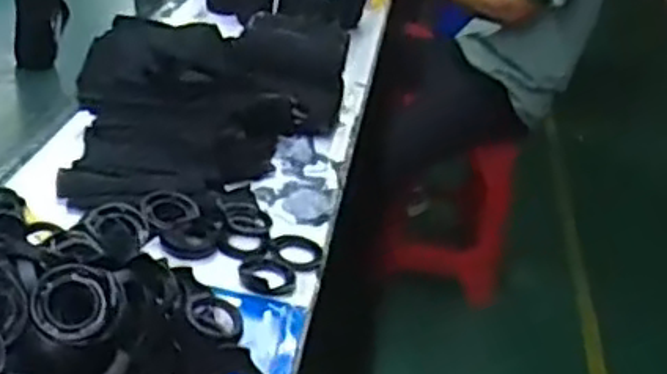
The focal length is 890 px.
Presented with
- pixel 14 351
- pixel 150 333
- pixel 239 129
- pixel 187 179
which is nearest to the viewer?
pixel 14 351

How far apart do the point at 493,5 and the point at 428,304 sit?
0.710 m

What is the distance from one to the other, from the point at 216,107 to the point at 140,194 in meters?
0.199

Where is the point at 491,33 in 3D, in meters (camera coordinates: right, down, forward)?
(0.371, -0.362, 2.205)

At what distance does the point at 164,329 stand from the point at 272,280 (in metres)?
0.166

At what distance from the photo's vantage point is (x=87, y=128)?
1.160 metres

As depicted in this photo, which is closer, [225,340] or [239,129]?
[225,340]

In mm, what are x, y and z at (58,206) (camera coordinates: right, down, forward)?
(-319, 22, 1015)

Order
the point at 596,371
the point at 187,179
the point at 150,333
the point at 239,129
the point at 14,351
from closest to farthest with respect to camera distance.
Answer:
the point at 14,351 → the point at 150,333 → the point at 187,179 → the point at 239,129 → the point at 596,371

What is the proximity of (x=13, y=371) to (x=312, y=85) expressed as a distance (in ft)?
2.611

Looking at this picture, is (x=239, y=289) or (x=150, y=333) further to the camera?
(x=239, y=289)

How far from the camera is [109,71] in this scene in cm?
120.0

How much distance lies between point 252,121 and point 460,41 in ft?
4.138

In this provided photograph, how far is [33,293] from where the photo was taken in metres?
0.694

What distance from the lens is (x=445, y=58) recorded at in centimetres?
247.1

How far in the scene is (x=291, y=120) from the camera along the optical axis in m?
1.267

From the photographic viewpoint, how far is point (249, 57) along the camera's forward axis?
1.427 m

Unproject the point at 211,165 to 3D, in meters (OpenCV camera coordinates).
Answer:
(-0.148, -0.026, 1.076)

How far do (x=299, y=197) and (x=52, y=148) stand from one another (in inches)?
12.90

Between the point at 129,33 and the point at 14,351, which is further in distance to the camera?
the point at 129,33

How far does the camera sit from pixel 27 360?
0.667 meters

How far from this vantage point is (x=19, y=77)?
4.606ft

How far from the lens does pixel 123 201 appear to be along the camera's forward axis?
97.6cm
